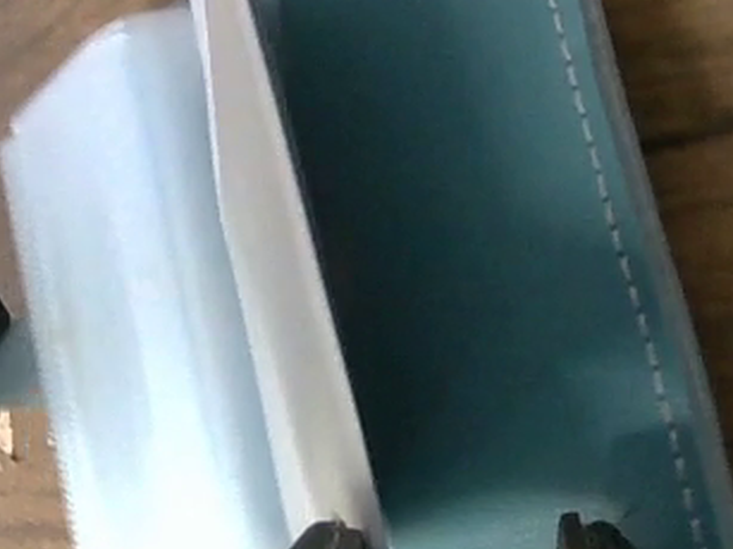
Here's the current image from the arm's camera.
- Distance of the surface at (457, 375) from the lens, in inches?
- About 4.6 in from the camera.
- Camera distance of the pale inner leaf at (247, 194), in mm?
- The depth is 124 mm.
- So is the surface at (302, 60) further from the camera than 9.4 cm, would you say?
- yes
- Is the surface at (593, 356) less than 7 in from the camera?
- yes
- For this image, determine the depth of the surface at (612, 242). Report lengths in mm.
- The surface at (612, 242) sits about 98 mm away.
